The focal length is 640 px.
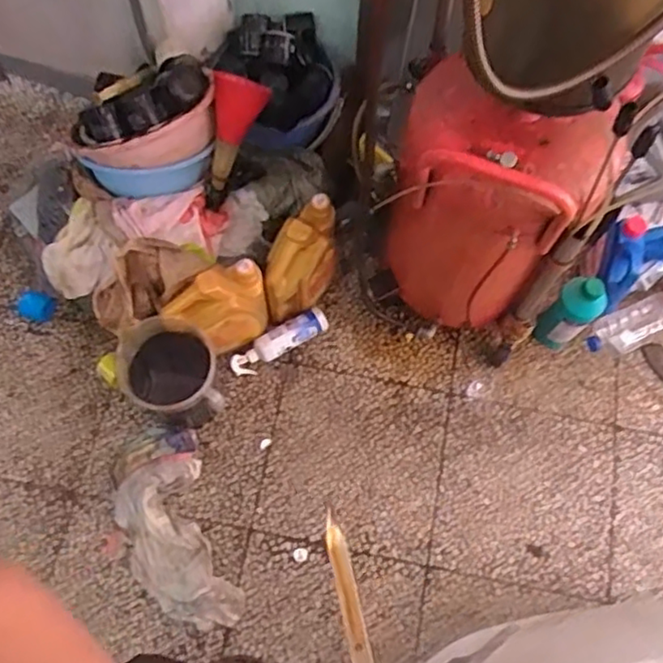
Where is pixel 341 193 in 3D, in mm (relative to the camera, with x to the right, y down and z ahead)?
(25, -342, 1592)

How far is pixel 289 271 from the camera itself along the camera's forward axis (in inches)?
53.71

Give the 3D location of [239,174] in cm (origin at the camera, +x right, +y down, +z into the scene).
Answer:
(-20.2, -34.4, 141.3)

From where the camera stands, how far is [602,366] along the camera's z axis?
153.2 cm

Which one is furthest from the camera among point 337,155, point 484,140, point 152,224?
point 337,155

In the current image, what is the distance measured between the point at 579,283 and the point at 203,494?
930 mm

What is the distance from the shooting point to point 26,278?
151.2cm

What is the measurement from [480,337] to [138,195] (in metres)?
0.838

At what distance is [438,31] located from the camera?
1.137m

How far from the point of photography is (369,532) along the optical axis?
54.81 inches

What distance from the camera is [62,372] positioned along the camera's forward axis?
1.474 metres

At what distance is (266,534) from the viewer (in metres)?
1.384

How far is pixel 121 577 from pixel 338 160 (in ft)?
3.459

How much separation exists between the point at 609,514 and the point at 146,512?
0.999 meters

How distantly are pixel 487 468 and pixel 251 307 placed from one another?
63.5 centimetres

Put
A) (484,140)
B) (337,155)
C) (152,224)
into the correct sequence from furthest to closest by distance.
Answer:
(337,155)
(152,224)
(484,140)

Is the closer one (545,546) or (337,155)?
(545,546)

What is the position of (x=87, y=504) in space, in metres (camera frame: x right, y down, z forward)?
(-0.521, 0.369, 1.373)

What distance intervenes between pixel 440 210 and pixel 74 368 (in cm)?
90.4

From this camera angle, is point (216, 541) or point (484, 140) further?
point (216, 541)

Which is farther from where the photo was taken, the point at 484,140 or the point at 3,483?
the point at 3,483

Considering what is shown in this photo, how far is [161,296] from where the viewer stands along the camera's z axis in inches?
51.78

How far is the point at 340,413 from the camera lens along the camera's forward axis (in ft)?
4.827
